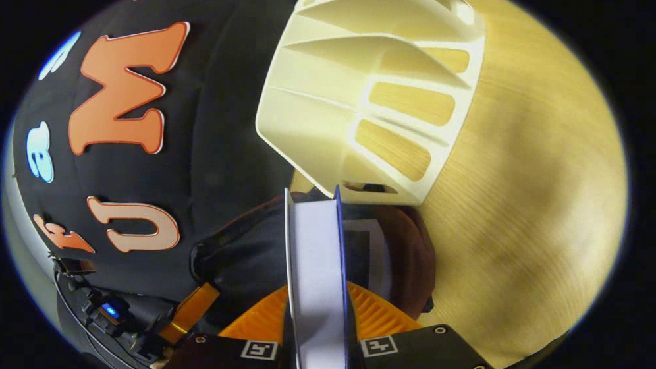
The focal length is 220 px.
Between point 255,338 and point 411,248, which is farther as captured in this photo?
point 411,248

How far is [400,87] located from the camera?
0.944ft

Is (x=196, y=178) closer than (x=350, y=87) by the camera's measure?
No

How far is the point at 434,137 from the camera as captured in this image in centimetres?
23.9

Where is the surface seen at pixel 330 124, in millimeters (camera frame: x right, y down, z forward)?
(6, -122, 369)

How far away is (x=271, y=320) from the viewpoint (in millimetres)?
85

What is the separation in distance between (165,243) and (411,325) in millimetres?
751

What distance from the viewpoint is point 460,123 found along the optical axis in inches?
8.22

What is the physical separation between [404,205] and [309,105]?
237 mm

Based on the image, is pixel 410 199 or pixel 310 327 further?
pixel 410 199

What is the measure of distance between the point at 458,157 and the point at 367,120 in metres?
0.186

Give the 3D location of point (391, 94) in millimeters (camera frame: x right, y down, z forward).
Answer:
(105, -166, 305)

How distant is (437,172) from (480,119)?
9.5 centimetres

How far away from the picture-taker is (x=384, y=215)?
0.809ft

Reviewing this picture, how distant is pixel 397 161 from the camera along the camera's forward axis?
11.55 inches

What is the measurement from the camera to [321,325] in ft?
0.326

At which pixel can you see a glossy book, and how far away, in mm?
[318, 283], 114 mm

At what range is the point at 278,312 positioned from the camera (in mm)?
95
